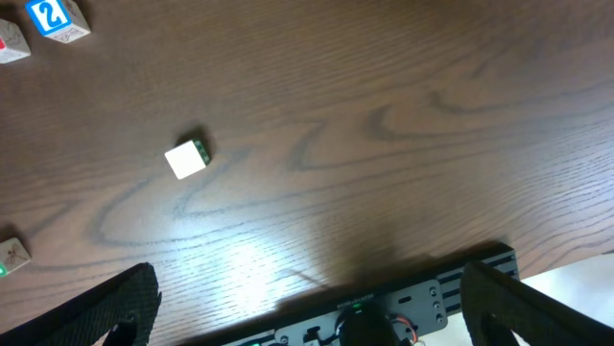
A gripper closing on the block at 188,159 needs an opening of about 36 mm.
